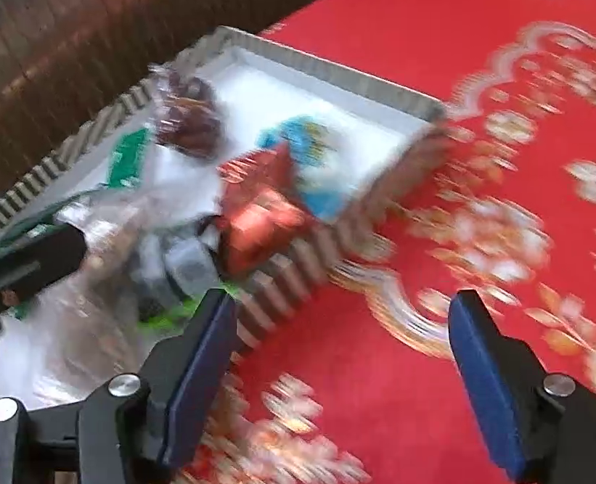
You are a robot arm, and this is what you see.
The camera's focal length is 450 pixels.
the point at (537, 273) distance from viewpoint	7.2 in
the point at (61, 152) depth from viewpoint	12.1 in
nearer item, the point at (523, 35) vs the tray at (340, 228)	the tray at (340, 228)
